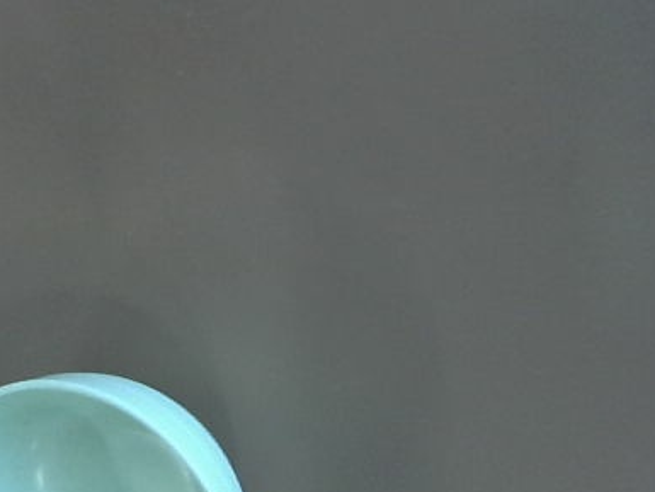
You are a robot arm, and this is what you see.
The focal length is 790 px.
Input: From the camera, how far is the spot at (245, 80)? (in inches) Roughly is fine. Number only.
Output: 12
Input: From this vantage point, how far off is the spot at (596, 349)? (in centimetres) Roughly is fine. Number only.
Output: 29
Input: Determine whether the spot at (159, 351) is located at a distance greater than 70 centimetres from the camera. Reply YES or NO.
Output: NO
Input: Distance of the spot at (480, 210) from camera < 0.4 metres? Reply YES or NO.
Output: YES
